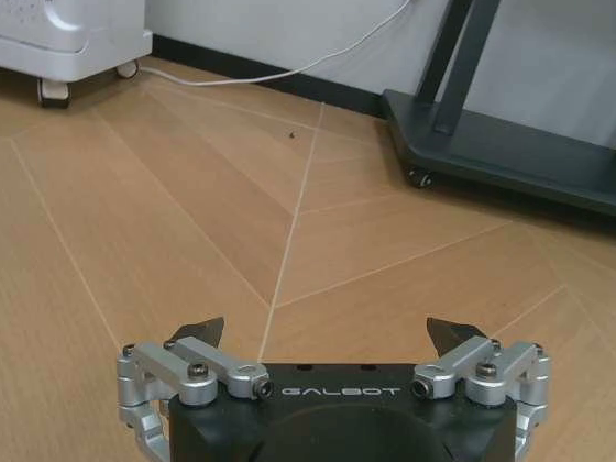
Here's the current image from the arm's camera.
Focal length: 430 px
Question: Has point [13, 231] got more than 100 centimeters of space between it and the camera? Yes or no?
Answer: no

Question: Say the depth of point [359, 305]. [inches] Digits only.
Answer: 17.9

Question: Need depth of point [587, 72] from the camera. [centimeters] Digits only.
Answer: 103.0

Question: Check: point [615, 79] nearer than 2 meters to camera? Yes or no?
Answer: yes

